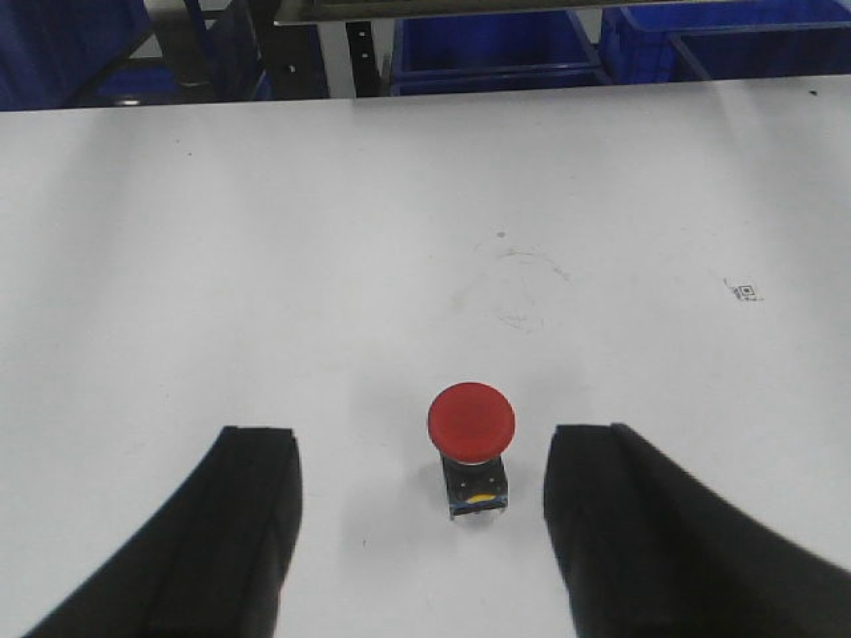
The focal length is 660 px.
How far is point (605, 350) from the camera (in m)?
0.399
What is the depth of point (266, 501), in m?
0.092
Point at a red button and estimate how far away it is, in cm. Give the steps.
Location: (471, 418)
Endpoints: (428, 423), (513, 423)
Size in pixels = 513 − 428 = 85 px
True size ≈ 3.7 cm
Depth = focal length × true size / size in pixels = 660 × 3.7 / 85 = 28.7 cm
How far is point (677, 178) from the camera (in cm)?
49.1
